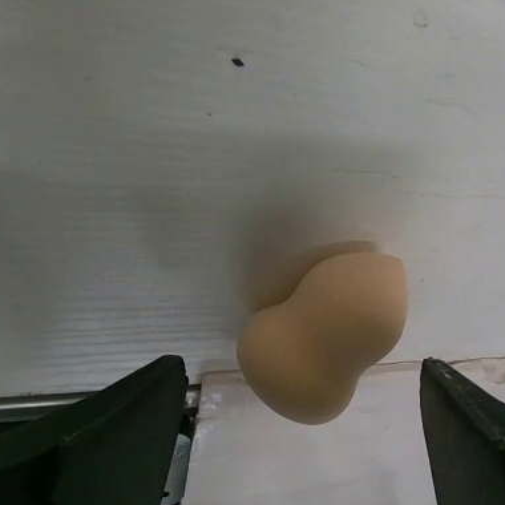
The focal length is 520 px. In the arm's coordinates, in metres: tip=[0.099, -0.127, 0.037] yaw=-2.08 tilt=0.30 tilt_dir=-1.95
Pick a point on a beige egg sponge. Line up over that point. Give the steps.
Beige egg sponge: pixel (322, 332)
Where the gripper would land: (299, 369)
Error right in the image ≈ 0.008 m
Error up in the image ≈ 0.009 m
Image right, in the arm's axes = (cos(yaw), sin(yaw)) = (cos(-2.08), sin(-2.08)) = (-0.487, -0.873)
Image up, in the arm's axes = (-sin(yaw), cos(yaw)) = (0.873, -0.487)
Move = error right · image right + error up · image up = 0.008 · (-0.487, -0.873) + 0.009 · (0.873, -0.487) = (0.004, -0.011) m
Target = tip + move = (0.099, -0.127) + (0.004, -0.011) = (0.103, -0.138) m
Distance to move = √(0.004² + (-0.011)²) = 0.012 m
Lined up before moving (within 0.02 m)? 0.012 < 0.02, so yes
